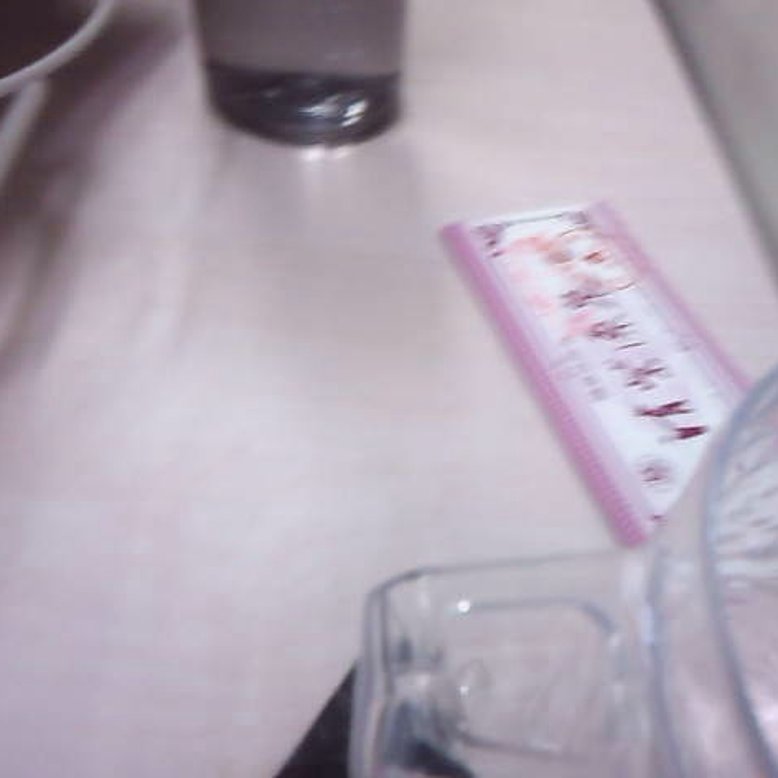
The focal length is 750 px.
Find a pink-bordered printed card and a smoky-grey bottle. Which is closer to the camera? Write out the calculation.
Pink-bordered printed card: pixel (609, 358), depth ≈ 21.0 cm
Smoky-grey bottle: pixel (299, 61), depth ≈ 24.3 cm
Compare the depths: 21.0 < 24.3
Closer to the camera: pink-bordered printed card
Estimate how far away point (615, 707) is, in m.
0.152
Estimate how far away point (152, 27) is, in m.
0.296
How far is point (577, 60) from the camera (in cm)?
32.6
